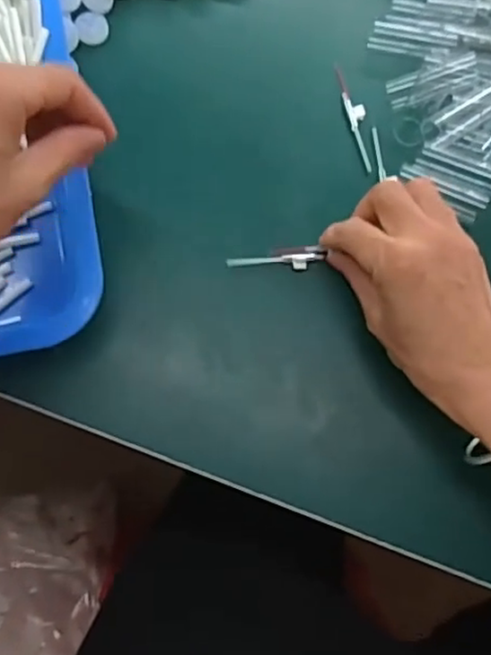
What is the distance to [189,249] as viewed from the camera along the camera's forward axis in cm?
40.3

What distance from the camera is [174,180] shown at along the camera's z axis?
0.419m

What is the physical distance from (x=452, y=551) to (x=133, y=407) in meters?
0.197

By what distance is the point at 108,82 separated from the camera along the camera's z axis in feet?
1.414

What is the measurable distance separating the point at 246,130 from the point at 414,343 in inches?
7.59

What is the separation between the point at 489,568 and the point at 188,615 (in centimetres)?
31.6

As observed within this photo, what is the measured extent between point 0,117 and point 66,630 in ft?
1.643

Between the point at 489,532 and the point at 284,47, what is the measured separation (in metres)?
0.344

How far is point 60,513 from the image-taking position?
0.990 m

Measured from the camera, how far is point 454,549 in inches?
14.13

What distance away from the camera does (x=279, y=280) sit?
0.395 m

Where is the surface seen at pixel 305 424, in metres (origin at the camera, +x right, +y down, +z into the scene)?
(0.035, 0.056, 0.377)

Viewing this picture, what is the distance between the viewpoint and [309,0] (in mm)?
457

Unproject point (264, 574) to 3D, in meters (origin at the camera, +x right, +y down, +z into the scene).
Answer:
(0.018, 0.223, 0.591)

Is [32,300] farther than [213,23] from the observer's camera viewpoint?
No

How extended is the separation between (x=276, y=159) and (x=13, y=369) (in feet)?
0.688

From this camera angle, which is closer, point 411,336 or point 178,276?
point 411,336

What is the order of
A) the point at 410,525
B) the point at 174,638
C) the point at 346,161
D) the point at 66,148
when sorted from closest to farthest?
the point at 66,148 < the point at 410,525 < the point at 346,161 < the point at 174,638

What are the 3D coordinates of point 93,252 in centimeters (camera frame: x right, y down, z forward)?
(-8.5, -4.2, 36.7)

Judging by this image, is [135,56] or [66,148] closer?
[66,148]

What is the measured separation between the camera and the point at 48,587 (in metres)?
0.647

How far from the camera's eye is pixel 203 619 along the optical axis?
579 mm

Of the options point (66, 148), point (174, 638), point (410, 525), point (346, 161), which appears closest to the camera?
point (66, 148)
